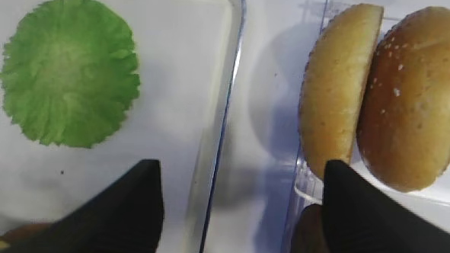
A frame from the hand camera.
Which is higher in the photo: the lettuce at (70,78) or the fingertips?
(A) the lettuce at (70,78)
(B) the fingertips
A
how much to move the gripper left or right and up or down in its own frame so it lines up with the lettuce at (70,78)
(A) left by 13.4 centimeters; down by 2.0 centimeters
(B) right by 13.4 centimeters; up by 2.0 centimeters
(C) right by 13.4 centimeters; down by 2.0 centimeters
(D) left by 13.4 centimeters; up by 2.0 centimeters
A
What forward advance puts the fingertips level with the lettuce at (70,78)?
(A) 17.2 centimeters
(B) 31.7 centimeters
A
